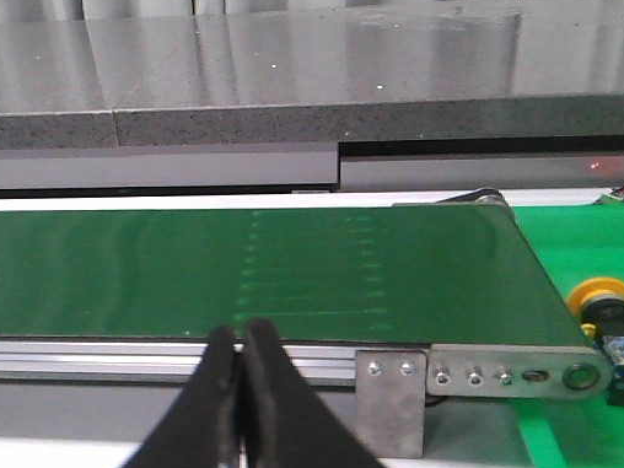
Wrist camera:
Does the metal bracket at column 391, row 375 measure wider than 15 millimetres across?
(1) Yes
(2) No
1
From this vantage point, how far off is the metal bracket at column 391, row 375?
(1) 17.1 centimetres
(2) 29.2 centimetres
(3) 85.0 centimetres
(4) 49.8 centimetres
2
